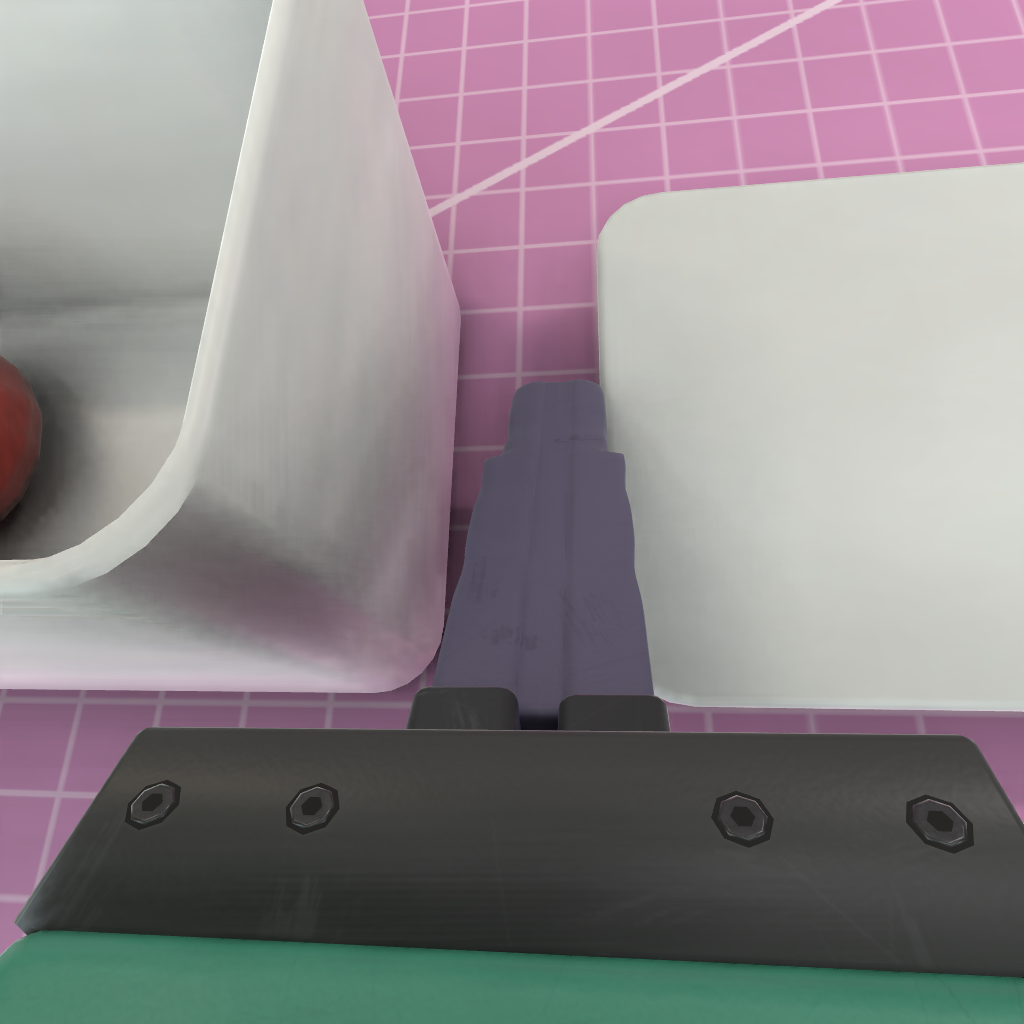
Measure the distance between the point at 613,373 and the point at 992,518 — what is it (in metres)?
0.088

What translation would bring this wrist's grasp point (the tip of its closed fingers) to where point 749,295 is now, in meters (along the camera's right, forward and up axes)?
(0.048, 0.001, 0.030)

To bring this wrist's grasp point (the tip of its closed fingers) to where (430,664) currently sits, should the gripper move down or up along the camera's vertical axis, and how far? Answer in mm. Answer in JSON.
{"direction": "down", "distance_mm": 67}

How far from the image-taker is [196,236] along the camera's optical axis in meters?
0.201

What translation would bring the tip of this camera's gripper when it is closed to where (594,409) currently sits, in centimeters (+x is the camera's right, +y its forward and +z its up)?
(0.6, -2.0, -0.2)

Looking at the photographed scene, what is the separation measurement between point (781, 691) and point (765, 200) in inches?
5.02

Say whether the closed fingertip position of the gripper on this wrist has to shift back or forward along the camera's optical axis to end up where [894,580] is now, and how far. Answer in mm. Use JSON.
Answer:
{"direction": "back", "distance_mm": 28}

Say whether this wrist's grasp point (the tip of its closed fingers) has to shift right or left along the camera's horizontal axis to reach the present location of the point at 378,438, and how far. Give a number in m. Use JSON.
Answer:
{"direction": "left", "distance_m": 0.038}

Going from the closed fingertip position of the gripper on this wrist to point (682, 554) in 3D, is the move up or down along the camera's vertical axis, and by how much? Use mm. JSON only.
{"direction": "down", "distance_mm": 34}

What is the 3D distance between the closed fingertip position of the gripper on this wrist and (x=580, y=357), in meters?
0.051

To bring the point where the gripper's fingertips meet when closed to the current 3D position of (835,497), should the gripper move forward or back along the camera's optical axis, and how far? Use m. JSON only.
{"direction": "back", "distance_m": 0.020}

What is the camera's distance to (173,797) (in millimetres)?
61

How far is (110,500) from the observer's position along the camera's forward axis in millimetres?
209

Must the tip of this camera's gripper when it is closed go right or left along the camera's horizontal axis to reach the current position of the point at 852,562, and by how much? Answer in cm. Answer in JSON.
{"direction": "right", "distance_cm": 6.0}

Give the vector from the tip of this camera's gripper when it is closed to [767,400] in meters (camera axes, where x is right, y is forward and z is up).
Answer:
(0.048, -0.010, 0.001)

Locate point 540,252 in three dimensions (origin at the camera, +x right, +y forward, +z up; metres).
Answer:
(0.010, 0.226, 0.089)

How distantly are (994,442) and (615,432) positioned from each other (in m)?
0.082

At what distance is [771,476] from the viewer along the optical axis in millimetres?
149

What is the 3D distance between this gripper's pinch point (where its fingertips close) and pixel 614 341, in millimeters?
23

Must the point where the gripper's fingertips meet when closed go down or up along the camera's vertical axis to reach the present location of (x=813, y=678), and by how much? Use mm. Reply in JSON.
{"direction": "down", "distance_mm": 59}
